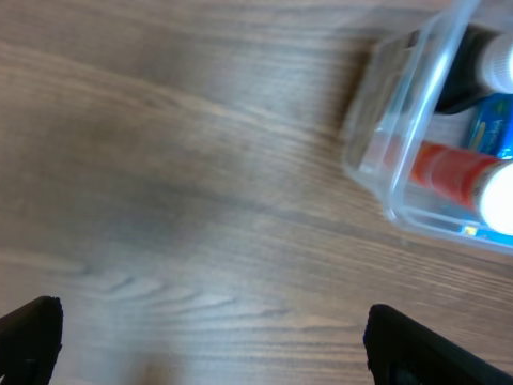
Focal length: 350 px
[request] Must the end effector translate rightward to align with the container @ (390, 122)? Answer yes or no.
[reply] Yes.
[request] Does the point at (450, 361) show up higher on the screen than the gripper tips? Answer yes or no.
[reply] No.
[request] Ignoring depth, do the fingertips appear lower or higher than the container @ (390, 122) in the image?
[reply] Lower.
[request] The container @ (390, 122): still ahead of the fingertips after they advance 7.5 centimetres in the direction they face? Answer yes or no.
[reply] Yes.
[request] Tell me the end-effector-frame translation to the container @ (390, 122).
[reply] Right 10.4 centimetres, up 2.1 centimetres, forward 12.9 centimetres.
